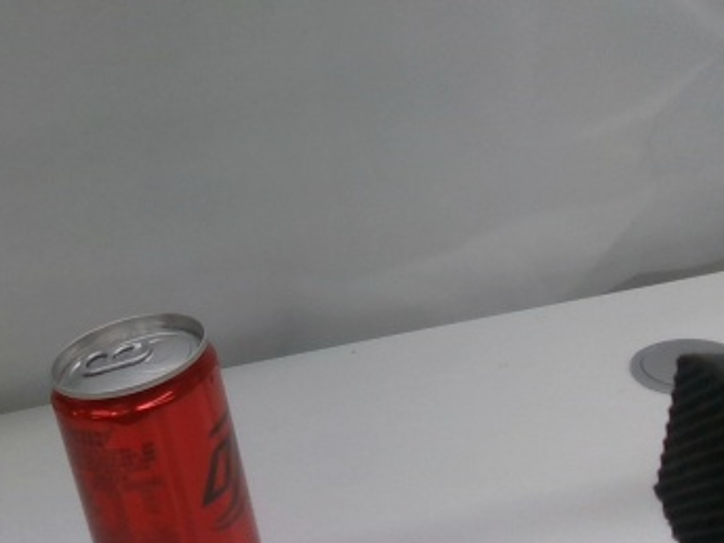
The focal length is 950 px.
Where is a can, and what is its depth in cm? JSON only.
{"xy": [154, 443], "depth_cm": 29.5}
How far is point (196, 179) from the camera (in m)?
0.605
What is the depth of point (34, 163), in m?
0.595
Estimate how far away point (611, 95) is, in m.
0.610
